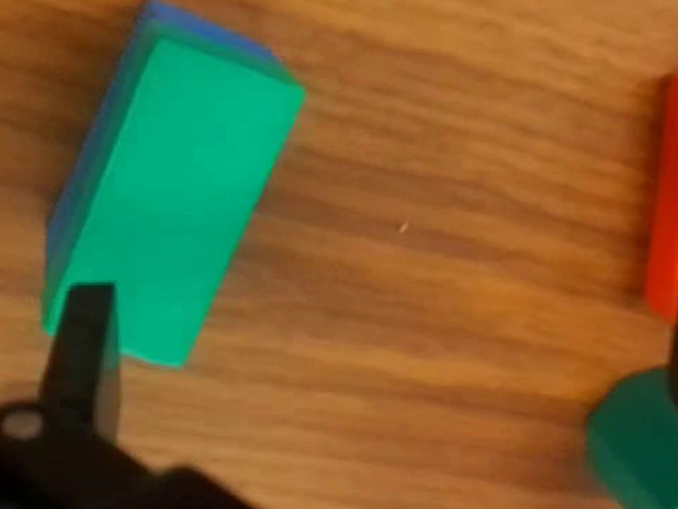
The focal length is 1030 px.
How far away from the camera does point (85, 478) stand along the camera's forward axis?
0.10 meters

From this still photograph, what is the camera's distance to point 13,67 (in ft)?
0.70

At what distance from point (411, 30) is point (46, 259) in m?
0.10

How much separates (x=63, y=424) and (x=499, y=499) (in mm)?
207

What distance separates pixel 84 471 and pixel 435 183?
0.524 ft

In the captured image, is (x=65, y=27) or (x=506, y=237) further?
(x=506, y=237)

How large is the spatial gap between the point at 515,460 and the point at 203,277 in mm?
128

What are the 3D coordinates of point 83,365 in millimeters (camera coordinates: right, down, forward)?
(-32, 14, 126)

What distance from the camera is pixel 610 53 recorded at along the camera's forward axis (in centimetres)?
24.7

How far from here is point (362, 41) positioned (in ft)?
0.76

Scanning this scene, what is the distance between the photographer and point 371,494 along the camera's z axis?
288mm

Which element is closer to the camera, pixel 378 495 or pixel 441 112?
pixel 441 112

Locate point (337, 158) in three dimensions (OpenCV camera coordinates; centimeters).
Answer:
(-0.1, -2.3, 24.2)

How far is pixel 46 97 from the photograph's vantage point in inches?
8.62

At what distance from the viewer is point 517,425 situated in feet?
0.95

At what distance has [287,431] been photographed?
27.2 centimetres

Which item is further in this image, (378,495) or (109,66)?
(378,495)

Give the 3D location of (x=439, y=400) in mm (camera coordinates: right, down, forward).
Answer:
(26, 39, 279)

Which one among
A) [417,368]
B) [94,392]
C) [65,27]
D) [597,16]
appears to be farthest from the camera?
[417,368]

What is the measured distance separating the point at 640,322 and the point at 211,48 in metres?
0.15

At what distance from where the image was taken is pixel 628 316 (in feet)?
0.92

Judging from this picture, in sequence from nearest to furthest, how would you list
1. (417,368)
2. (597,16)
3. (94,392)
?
(94,392), (597,16), (417,368)

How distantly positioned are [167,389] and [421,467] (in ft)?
0.25
